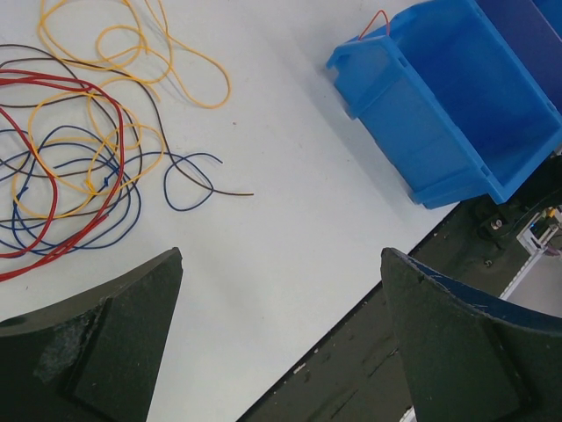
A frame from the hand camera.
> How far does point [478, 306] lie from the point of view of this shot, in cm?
Approximately 8.3cm
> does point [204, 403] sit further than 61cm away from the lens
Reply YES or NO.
NO
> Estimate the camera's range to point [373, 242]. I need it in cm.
Approximately 41.0cm
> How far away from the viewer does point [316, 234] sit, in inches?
Approximately 15.4in
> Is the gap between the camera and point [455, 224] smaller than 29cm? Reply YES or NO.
NO
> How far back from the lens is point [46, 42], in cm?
Approximately 35.3cm
